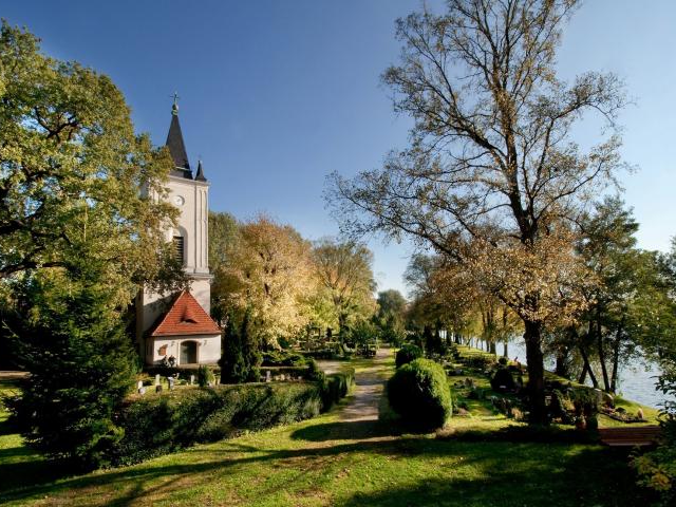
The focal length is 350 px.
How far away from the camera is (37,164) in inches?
610

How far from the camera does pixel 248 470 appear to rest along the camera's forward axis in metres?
8.65

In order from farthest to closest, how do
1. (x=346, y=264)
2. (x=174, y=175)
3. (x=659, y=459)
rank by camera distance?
(x=346, y=264) > (x=174, y=175) > (x=659, y=459)

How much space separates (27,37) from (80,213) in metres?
8.40

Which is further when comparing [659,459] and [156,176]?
[156,176]

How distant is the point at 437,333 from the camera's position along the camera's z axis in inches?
1471

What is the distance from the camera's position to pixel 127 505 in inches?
273

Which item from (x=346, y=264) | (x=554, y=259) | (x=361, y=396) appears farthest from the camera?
(x=346, y=264)

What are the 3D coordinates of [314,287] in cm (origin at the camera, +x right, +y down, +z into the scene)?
(-225, 320, 3236)

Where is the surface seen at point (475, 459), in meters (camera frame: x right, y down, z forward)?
(3.51, 5.28, 8.98)

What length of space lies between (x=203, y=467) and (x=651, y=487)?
9.56 m

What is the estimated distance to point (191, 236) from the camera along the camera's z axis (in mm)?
29181

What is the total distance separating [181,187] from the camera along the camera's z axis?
29.1 metres

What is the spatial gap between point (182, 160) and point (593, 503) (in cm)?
3248

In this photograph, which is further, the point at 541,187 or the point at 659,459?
the point at 541,187

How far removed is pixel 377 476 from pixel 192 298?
76.8 feet

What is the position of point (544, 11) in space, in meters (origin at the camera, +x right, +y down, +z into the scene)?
(6.88, -8.10, 11.79)

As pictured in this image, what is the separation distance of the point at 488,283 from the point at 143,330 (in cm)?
2540

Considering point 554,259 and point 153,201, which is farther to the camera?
point 153,201

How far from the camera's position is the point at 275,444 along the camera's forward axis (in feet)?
36.2

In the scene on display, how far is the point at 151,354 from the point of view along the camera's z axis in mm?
24594

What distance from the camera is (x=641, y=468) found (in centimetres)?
623

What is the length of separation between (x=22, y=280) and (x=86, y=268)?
16.2 meters
